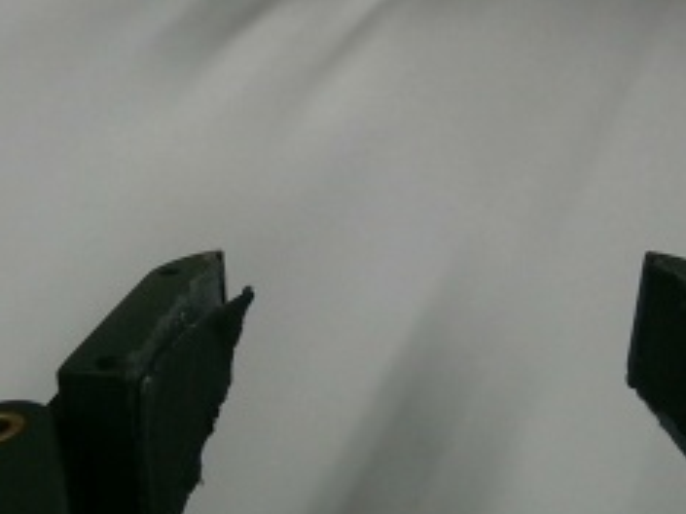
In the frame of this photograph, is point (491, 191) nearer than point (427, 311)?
No

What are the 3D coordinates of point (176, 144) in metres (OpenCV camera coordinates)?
(-0.054, -0.037, 0.210)

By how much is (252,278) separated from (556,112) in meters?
0.125

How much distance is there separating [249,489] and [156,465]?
0.094 meters

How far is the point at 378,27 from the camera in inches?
9.55

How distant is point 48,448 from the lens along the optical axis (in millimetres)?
64

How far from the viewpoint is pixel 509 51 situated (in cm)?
24.0

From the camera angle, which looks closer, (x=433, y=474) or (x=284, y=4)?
(x=433, y=474)

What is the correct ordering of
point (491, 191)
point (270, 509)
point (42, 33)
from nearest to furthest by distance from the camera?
1. point (270, 509)
2. point (491, 191)
3. point (42, 33)

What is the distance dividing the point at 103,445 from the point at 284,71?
7.16 inches

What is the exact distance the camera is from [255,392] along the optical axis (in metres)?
0.170

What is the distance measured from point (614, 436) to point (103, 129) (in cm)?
18.2

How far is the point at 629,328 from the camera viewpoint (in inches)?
7.26

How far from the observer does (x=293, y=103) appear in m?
0.221

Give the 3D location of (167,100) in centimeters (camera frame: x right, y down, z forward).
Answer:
(-5.9, -5.3, 21.9)

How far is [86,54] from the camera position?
0.747 ft

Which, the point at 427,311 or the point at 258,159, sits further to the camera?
the point at 258,159

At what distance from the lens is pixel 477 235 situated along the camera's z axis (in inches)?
7.79

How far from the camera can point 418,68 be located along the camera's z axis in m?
0.232

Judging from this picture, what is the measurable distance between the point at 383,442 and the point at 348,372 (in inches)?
0.83

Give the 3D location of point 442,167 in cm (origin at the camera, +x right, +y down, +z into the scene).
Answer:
(3.3, -3.0, 21.0)

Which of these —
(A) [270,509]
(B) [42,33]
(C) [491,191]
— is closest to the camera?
(A) [270,509]

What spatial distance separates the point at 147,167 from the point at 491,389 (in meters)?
0.126
